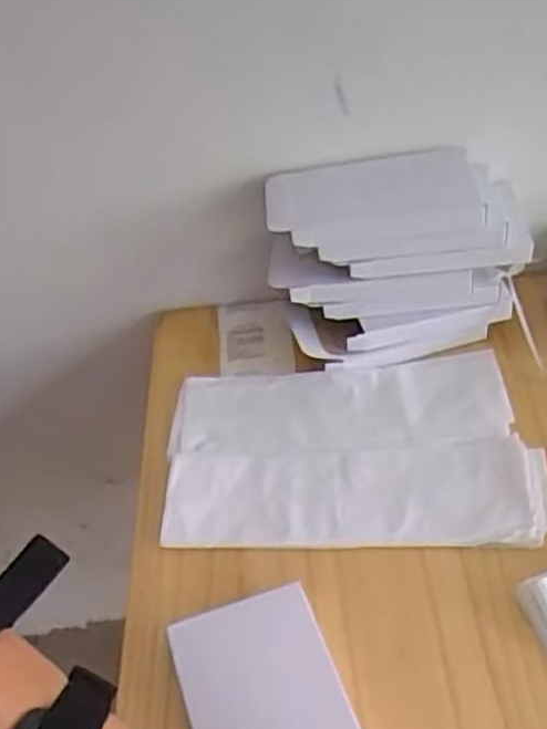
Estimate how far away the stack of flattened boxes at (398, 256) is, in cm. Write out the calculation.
Opposite edges: (269, 252), (533, 252)
True span ≈ 21.0 cm
Span in the image = 533 − 269 = 264 px
Focal length ≈ 790 px
Depth = focal length × true span / span in the image = 790 × 21.0 / 264 = 62.8 cm
